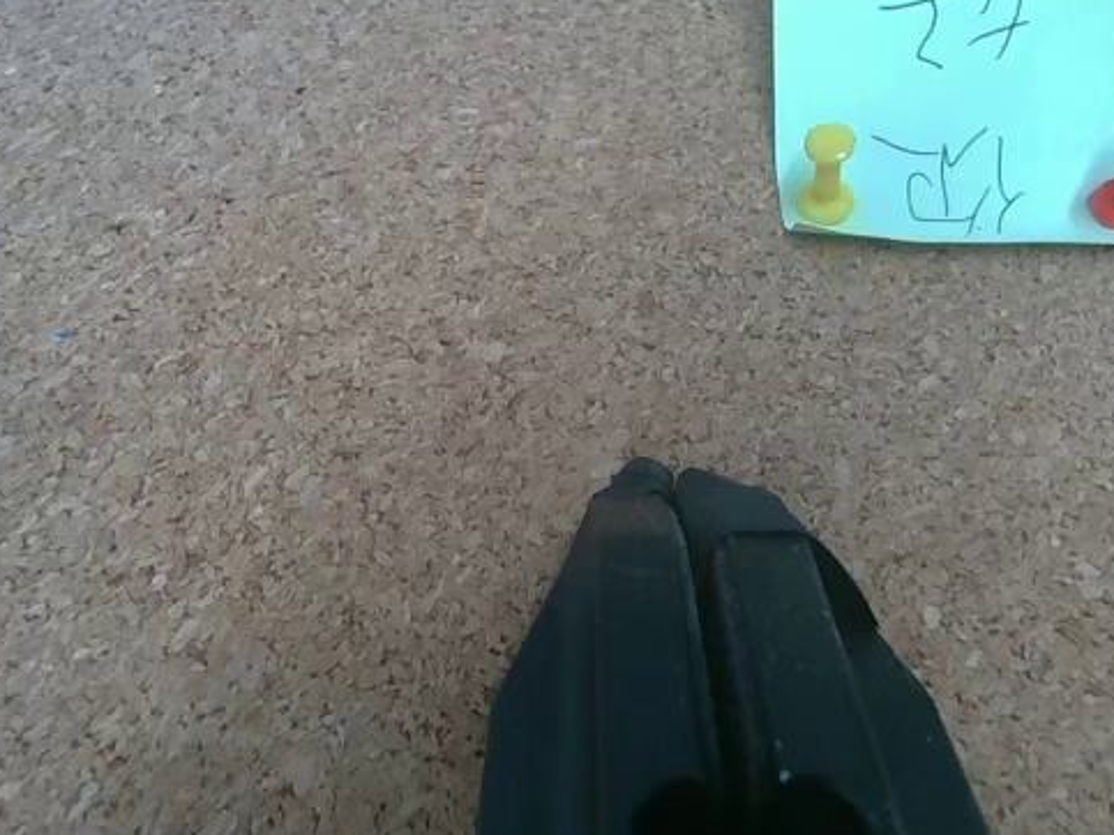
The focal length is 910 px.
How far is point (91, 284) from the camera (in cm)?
12.2
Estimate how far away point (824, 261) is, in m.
0.12
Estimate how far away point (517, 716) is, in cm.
6.5
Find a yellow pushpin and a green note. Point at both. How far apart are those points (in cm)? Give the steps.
Yellow pushpin: at (829, 199), depth ~ 12.6 cm
Green note: at (956, 3), depth ~ 13.7 cm
Difference in the image plane ~ 4.0 cm
Depth difference = 13.7 - 12.6 = 1.1 cm
Distance = sqrt(difference in the image plane**2 + depth difference**2) = sqrt(4.0**2 + 1.1**2) = 4.1 cm
